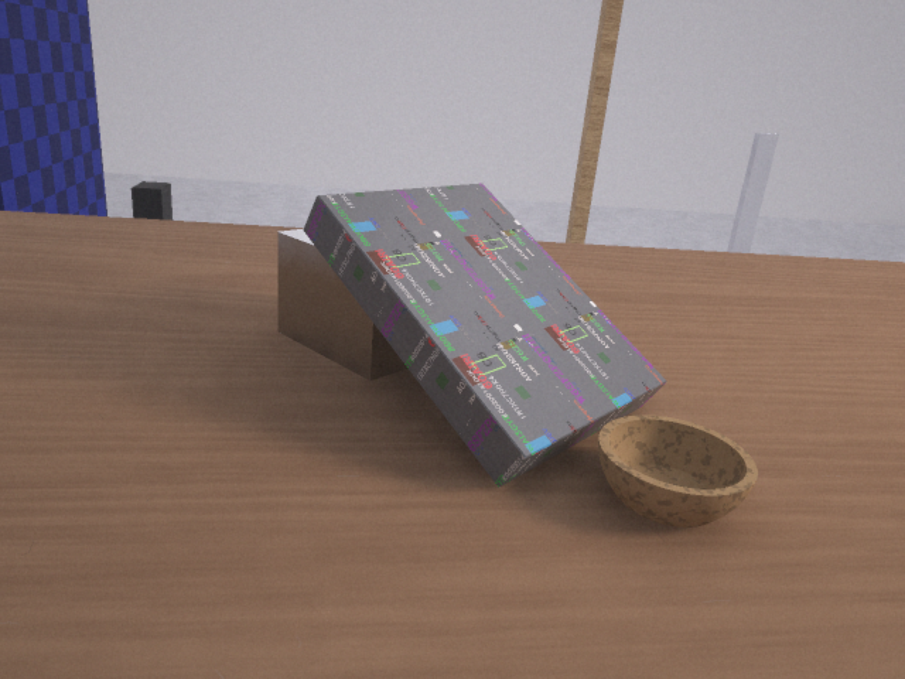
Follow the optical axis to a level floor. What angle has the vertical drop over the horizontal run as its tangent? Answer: 21°
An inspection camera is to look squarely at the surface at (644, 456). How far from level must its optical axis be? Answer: 34°
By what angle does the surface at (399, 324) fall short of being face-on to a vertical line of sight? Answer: 90°
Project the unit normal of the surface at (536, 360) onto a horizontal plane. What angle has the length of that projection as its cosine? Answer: 60°
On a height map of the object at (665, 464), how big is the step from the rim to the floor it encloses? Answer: 16 millimeters
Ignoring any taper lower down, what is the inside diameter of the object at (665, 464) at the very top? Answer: 46 millimeters
